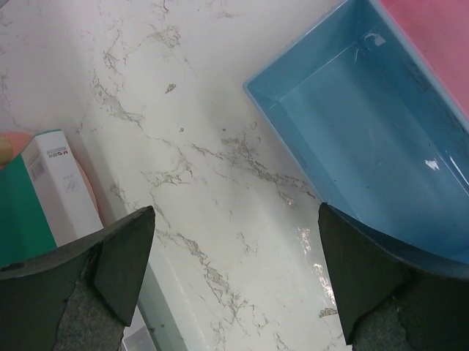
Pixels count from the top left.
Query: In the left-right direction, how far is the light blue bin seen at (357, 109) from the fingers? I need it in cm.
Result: right by 8.7 cm
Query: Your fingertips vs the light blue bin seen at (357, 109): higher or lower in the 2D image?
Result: lower
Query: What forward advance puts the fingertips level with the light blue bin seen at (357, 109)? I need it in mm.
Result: 87 mm
